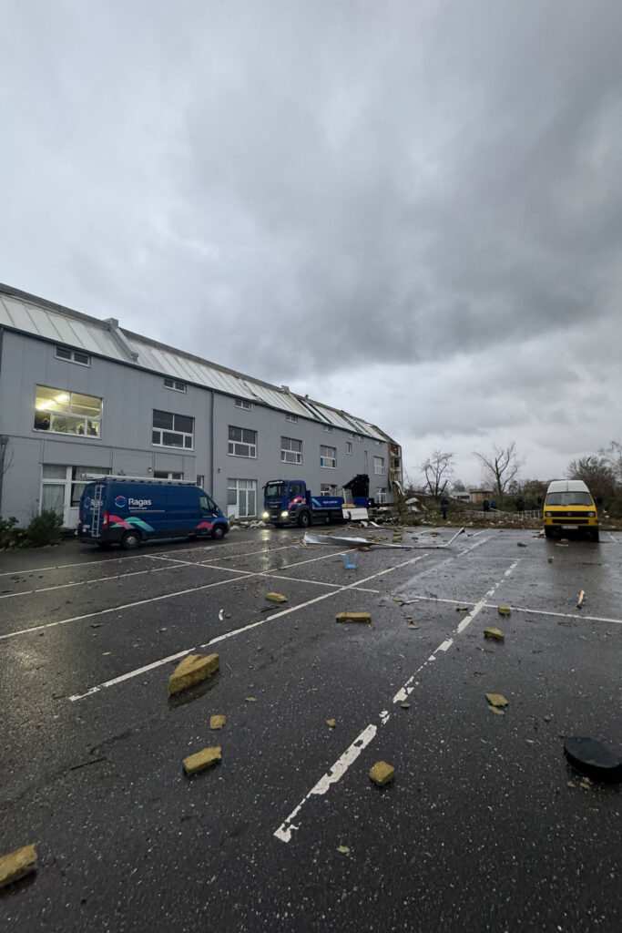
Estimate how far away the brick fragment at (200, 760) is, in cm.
249.5
